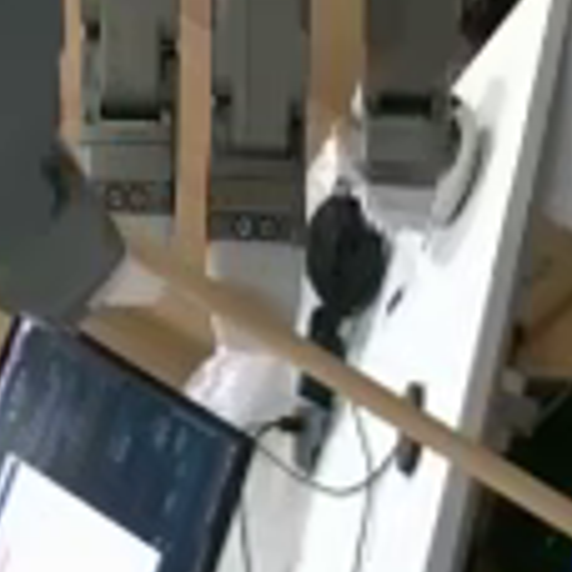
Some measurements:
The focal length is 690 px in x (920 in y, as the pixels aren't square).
**Question:** Checking: how far is pixel x=218, y=434 from my camera right now, in millimeters? Format: JSON
**Answer:** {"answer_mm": 840}

**Question:** Checking: how far is pixel x=328, y=228 from my camera right now, in millimeters? Format: JSON
**Answer:** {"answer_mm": 881}

**Question:** Checking: how far is pixel x=238, y=454 from my camera right now, in millimeters? Format: JSON
**Answer:** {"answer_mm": 835}

**Question:** Checking: how far is pixel x=569, y=143 from my camera right now, in millimeters? Format: JSON
**Answer:** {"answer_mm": 633}

**Question:** Checking: how far is pixel x=87, y=529 from my camera right now, in millimeters? Format: JSON
**Answer:** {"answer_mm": 820}

**Question:** Checking: how far is pixel x=188, y=559 from my camera right now, in millimeters? Format: JSON
**Answer:** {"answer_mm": 819}

